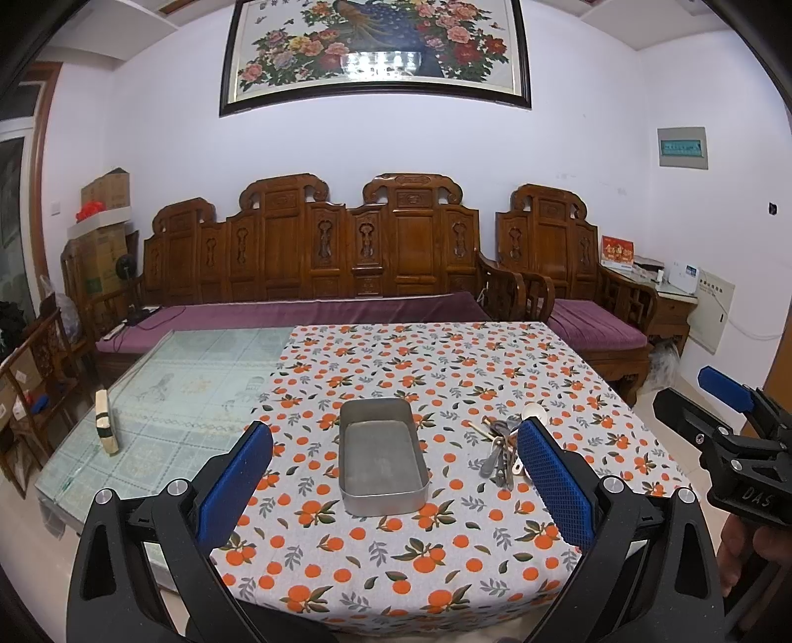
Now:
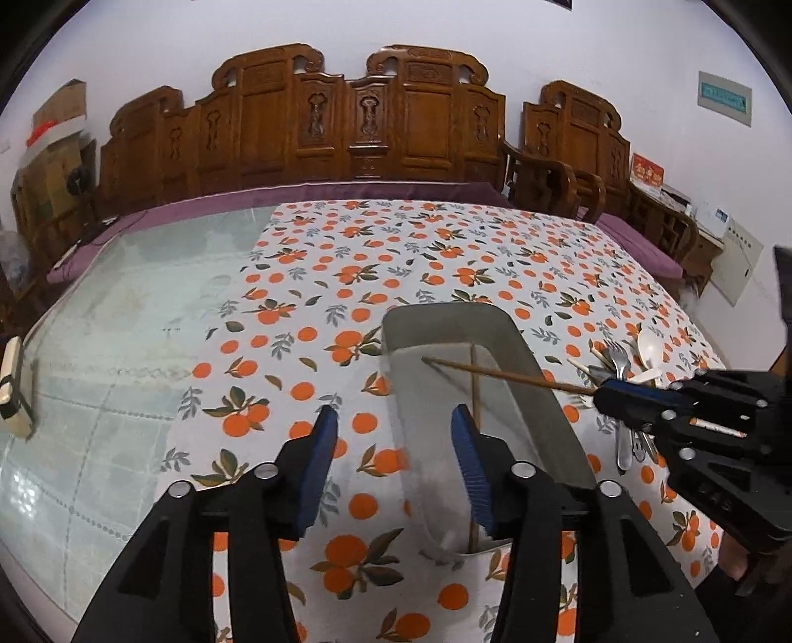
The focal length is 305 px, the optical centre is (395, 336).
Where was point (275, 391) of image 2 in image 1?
[288, 440]
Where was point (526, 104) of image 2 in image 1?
[498, 214]
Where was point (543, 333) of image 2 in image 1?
[448, 413]
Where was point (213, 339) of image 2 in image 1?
[255, 413]
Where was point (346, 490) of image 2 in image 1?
[317, 482]
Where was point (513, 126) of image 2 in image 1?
[488, 236]
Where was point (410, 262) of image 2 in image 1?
[373, 374]
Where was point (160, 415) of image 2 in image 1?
[223, 448]
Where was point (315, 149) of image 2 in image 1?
[325, 270]
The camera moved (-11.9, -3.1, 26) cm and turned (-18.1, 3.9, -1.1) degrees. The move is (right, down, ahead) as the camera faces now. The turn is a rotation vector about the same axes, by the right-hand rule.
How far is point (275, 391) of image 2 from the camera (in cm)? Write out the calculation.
Same point in image 1: (288, 440)
Lens distortion: too large to triangulate
Depth by eye: about 26.1 cm
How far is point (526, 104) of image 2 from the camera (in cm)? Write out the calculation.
Same point in image 1: (498, 214)
Lens distortion: too large to triangulate
Depth by eye: about 99.9 cm
